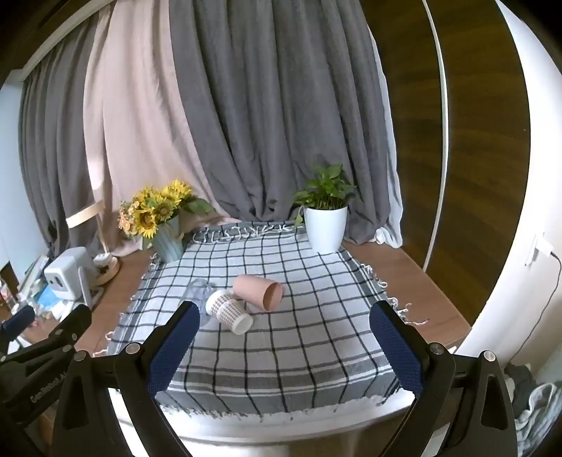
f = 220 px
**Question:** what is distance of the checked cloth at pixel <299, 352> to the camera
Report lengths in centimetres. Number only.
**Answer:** 38.4

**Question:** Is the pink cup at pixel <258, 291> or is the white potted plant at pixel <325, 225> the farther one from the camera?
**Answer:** white potted plant

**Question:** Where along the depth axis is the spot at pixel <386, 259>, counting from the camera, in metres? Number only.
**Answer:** 0.644

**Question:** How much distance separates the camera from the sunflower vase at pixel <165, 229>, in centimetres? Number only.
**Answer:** 63.7

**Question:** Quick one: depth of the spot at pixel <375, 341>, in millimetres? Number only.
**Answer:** 381

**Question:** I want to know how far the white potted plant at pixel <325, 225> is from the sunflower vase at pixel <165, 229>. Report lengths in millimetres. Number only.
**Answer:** 514

